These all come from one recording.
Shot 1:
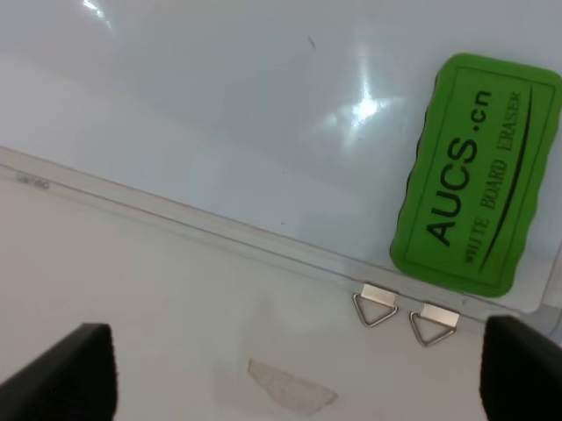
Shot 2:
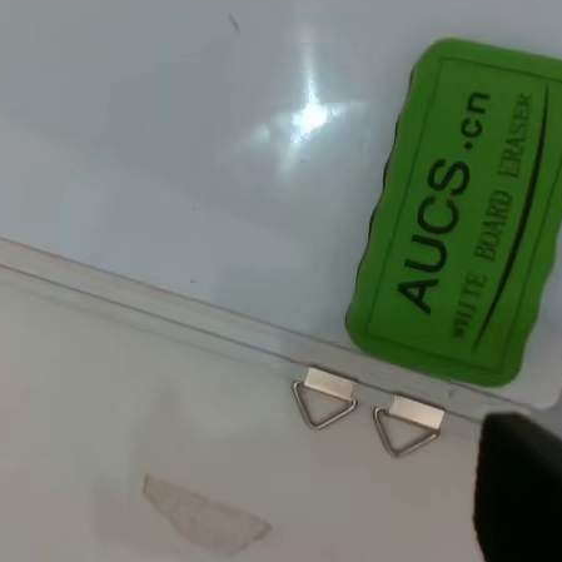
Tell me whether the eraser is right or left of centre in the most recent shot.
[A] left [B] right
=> [B] right
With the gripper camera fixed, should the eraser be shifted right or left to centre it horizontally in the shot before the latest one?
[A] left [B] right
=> [A] left
